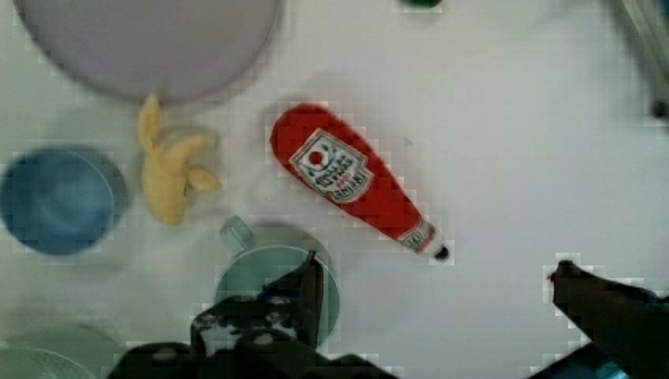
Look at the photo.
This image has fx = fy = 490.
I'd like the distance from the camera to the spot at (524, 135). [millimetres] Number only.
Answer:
519
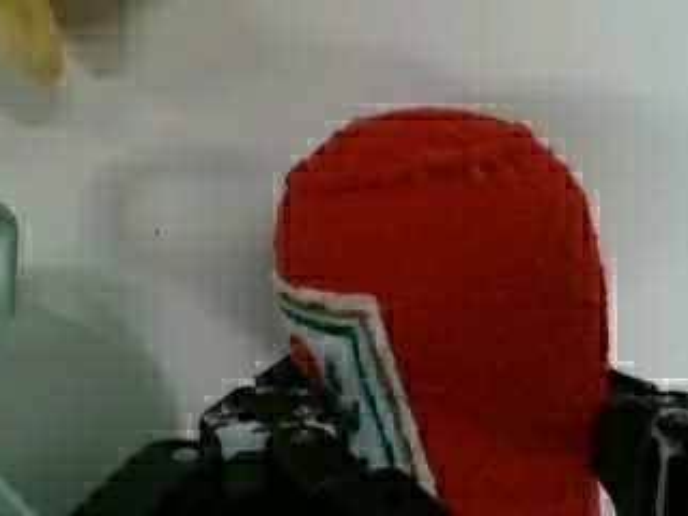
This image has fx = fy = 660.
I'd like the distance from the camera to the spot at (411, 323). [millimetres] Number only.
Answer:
127
